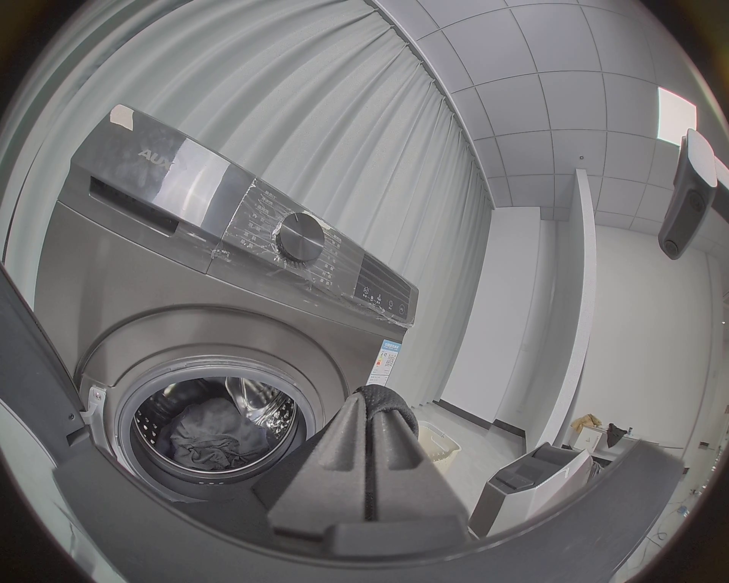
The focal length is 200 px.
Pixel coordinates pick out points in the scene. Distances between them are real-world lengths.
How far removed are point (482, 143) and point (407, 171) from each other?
145.3 centimetres

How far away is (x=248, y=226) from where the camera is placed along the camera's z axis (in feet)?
0.620

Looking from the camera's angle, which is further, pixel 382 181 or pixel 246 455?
pixel 382 181

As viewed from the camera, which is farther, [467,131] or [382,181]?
[467,131]

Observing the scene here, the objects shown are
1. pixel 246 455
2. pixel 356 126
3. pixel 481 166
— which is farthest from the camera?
pixel 481 166

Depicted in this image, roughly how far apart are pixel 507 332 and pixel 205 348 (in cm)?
259.9

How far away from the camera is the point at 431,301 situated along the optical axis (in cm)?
156.2

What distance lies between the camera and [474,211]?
201.3 cm

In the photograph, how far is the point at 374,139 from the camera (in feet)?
3.166

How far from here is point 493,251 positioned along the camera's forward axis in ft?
7.776

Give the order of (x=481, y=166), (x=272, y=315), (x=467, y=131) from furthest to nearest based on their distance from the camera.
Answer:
(x=481, y=166) → (x=467, y=131) → (x=272, y=315)

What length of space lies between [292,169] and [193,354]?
0.792 metres

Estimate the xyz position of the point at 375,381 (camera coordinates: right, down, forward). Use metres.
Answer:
(0.023, 0.187, 0.382)

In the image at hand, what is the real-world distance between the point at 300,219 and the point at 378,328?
0.758ft

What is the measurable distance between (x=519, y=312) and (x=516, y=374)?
727 mm

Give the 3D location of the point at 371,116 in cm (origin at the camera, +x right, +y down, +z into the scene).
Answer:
(4.4, -102.6, 92.6)

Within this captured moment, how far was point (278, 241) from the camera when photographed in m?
0.208

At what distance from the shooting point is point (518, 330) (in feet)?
6.204

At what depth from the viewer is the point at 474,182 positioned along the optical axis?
197.4 centimetres

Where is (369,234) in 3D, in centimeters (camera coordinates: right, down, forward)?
(2.5, -29.9, 103.4)

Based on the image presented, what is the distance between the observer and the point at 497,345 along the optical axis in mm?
1980

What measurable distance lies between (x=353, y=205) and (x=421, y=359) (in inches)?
53.26

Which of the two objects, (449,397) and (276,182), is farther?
(449,397)
